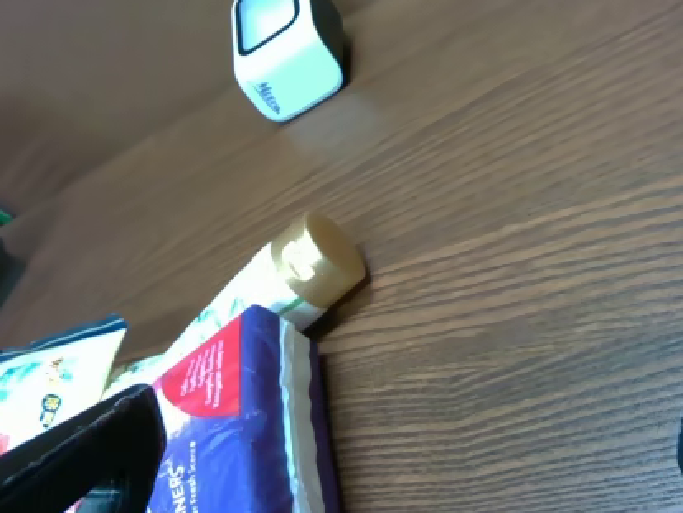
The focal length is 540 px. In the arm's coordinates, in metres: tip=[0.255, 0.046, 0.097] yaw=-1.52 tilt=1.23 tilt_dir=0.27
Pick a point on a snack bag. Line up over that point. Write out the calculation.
Snack bag: at (10, 409)
Spot straight below the gripper: below the picture
Gap right in the picture ~ -0.317 m
Gap up in the picture ~ 0.086 m
Picture right, in the arm's axes = (cos(yaw), sin(yaw)) = (cos(-1.52), sin(-1.52)) = (0.051, -0.999)
Picture up, in the arm's axes = (-sin(yaw), cos(yaw)) = (0.999, 0.051)
Move = gap right * picture right + gap up * picture up = -0.317 * (0.051, -0.999) + 0.086 * (0.999, 0.051) = (0.070, 0.321) m
Target = tip + move = (0.255, 0.046) + (0.070, 0.321) = (0.325, 0.367) m
Distance to move = sqrt(0.070**2 + 0.321**2) = 0.329 m
Lined up already (within 0.02 m)? 0.329 >= 0.02, so no
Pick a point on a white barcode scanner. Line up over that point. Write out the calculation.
White barcode scanner: at (287, 40)
Spot straight below the gripper: below the picture
Gap right in the picture ~ -0.168 m
Gap up in the picture ~ 0.374 m
Picture right, in the arm's axes = (cos(yaw), sin(yaw)) = (cos(-1.52), sin(-1.52)) = (0.051, -0.999)
Picture up, in the arm's axes = (-sin(yaw), cos(yaw)) = (0.999, 0.051)
Move = gap right * picture right + gap up * picture up = -0.168 * (0.051, -0.999) + 0.374 * (0.999, 0.051) = (0.365, 0.187) m
Target = tip + move = (0.255, 0.046) + (0.365, 0.187) = (0.620, 0.233) m
Distance to move = sqrt(0.365**2 + 0.187**2) = 0.410 m
Lined up already (within 0.02 m)? 0.410 >= 0.02, so no
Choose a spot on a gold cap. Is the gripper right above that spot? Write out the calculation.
Gold cap: at (315, 256)
Spot straight below the gripper: below the picture
Gap right in the picture ~ -0.107 m
Gap up in the picture ~ 0.129 m
Picture right, in the arm's axes = (cos(yaw), sin(yaw)) = (cos(-1.52), sin(-1.52)) = (0.051, -0.999)
Picture up, in the arm's axes = (-sin(yaw), cos(yaw)) = (0.999, 0.051)
Move = gap right * picture right + gap up * picture up = -0.107 * (0.051, -0.999) + 0.129 * (0.999, 0.051) = (0.123, 0.113) m
Target = tip + move = (0.255, 0.046) + (0.123, 0.113) = (0.378, 0.159) m
Distance to move = sqrt(0.123**2 + 0.113**2) = 0.167 m
Lined up (within 0.02 m)? 0.167 >= 0.02, so no
